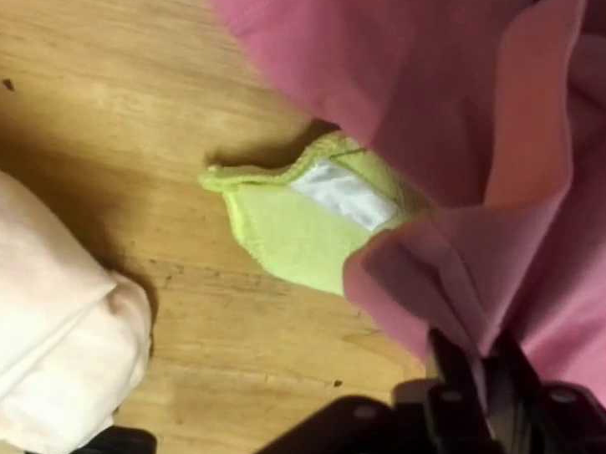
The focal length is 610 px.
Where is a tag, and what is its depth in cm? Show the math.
Position in the image: (329, 183)
Edge pixels: (307, 172), (390, 218)
Size in pixels = √((390 - 307)² + (218 - 172)²) = 95 px
True size ≈ 3.9 cm
Distance = focal length × true size / size in pixels = 610 × 3.9 / 95 = 25.0 cm
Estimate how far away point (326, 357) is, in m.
0.337
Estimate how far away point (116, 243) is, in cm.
28.1
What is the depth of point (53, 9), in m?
0.212
